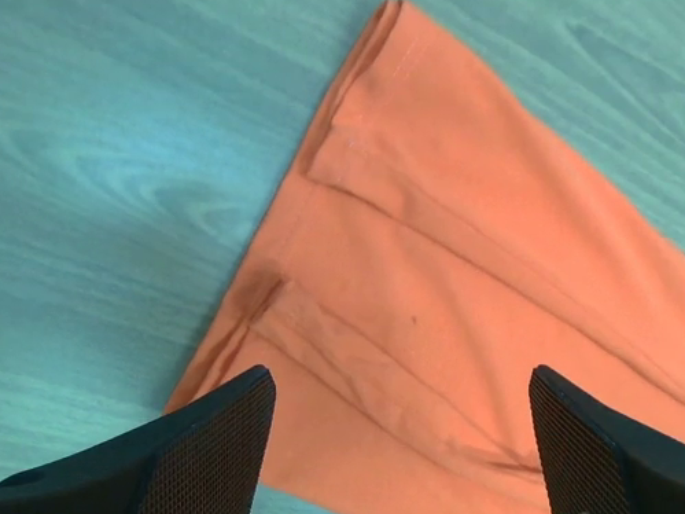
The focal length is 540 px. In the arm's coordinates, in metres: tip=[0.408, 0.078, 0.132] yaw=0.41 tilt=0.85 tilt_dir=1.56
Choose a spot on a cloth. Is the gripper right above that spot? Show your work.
Cloth: pixel (439, 249)
Spot straight below the gripper: (310, 318)
Error right in the image ≈ 0.069 m
Error up in the image ≈ 0.030 m
Image right, in the arm's axes = (cos(yaw), sin(yaw)) = (cos(0.41), sin(0.41)) = (0.917, 0.399)
Image up, in the arm's axes = (-sin(yaw), cos(yaw)) = (-0.399, 0.917)
Move = error right * image right + error up * image up = 0.069 * (0.917, 0.399) + 0.030 * (-0.399, 0.917) = (0.051, 0.055) m
New position = tip + move = (0.408, 0.078) + (0.051, 0.055) = (0.459, 0.133) m
Distance to move = sqrt(0.051^2 + 0.055^2) = 0.075 m
Lined up (within 0.02 m)? 0.075 >= 0.02, so no
